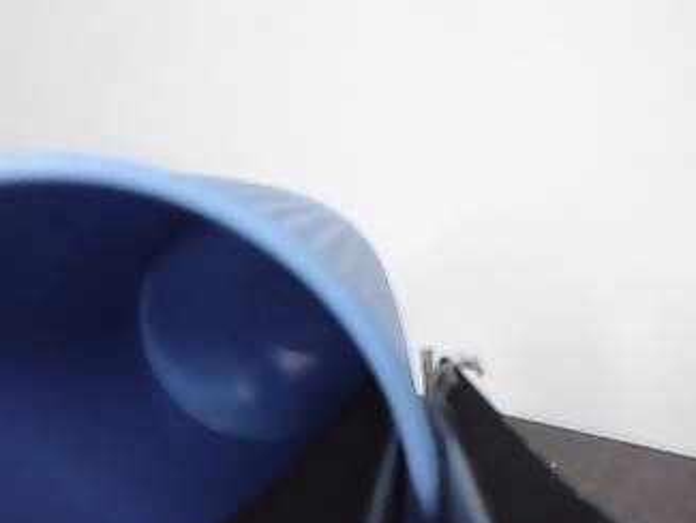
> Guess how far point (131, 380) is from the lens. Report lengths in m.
0.200
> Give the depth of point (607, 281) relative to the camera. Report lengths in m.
0.833
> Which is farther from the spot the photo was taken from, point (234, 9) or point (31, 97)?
point (31, 97)
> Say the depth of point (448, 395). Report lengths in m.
0.133
